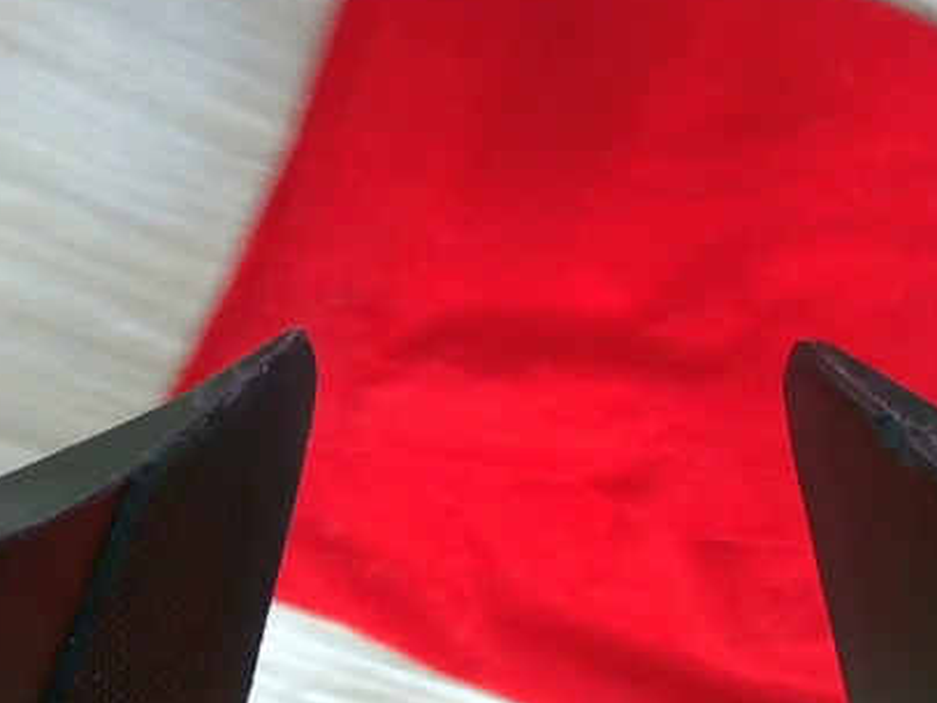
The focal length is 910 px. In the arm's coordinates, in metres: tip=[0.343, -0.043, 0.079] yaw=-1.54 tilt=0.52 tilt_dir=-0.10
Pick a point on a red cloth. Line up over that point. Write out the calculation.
Red cloth: at (613, 151)
Where the gripper would land: (537, 219)
Offset right in the picture ≈ 0.017 m
Offset up in the picture ≈ 0.015 m
Picture right, in the arm's axes = (cos(yaw), sin(yaw)) = (cos(-1.54), sin(-1.54)) = (0.031, -1.000)
Picture up, in the arm's axes = (-sin(yaw), cos(yaw)) = (1.000, 0.031)
Move = offset right · picture right + offset up · picture up = 0.017 · (0.031, -1.000) + 0.015 · (1.000, 0.031) = (0.016, -0.017) m
Goal = tip + move = (0.343, -0.043) + (0.016, -0.017) = (0.359, -0.060) m
Distance to move = √(0.016² + (-0.017)²) = 0.023 m
Already lined up (within 0.02 m)? 0.023 ≥ 0.02, so no
